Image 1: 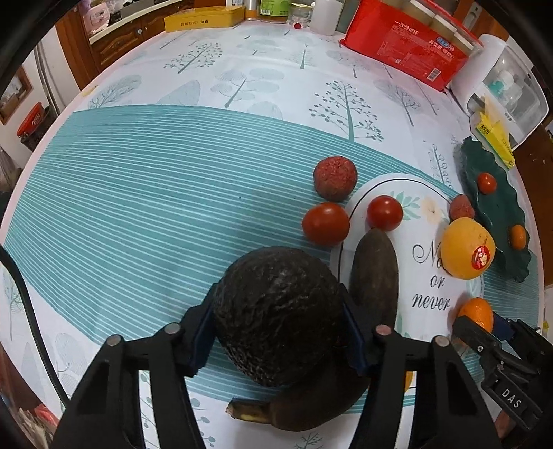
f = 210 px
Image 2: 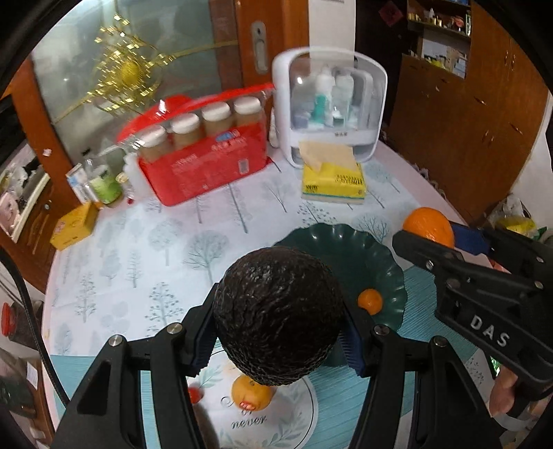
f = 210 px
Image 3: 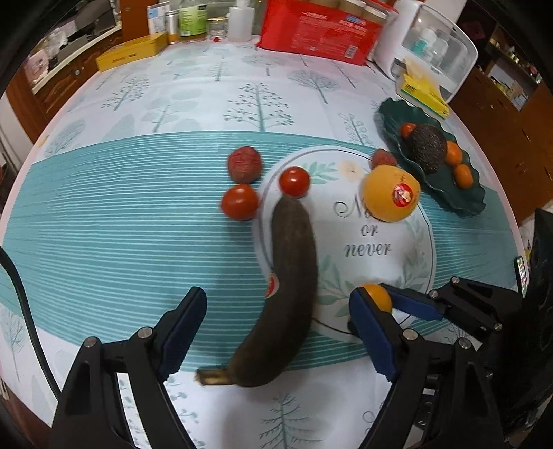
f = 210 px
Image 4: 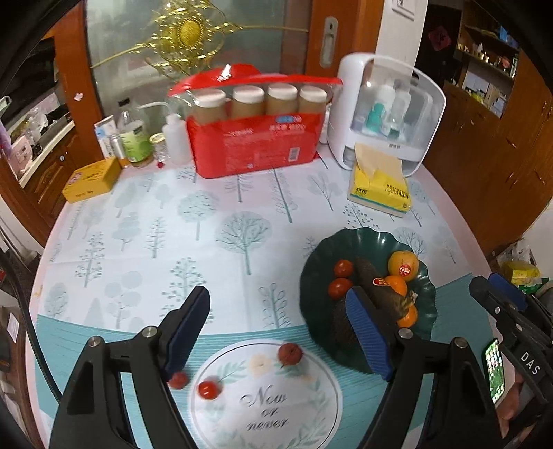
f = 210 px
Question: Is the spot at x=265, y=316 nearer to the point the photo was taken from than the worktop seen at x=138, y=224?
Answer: Yes

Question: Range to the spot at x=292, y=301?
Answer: 29.3 centimeters

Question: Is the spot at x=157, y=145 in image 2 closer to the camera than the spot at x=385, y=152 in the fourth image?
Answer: Yes

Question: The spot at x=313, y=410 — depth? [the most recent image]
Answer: 20.0 centimeters

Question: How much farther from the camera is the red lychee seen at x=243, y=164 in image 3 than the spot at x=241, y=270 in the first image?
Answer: 7.9 centimeters

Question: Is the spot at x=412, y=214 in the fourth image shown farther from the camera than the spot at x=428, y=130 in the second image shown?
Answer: No

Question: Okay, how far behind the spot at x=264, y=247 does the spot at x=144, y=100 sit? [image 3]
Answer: 5.8 centimeters

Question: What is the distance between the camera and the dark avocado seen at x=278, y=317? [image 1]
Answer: 7.3 centimeters

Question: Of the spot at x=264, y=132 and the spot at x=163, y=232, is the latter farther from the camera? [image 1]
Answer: No

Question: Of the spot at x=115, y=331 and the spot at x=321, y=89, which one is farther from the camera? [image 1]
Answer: The spot at x=321, y=89

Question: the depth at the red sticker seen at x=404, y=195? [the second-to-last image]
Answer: 14.8 centimeters

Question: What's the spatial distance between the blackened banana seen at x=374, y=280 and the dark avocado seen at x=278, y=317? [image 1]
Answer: 6.5 centimeters

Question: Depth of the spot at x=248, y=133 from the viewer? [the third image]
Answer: 20.9 centimeters

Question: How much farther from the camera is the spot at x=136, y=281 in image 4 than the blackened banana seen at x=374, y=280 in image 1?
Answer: 18.1 centimeters

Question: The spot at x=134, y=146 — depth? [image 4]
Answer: 40.7 centimeters

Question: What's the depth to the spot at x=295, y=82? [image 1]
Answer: 20.6 centimeters

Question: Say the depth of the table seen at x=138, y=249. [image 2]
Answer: 38.8 centimeters

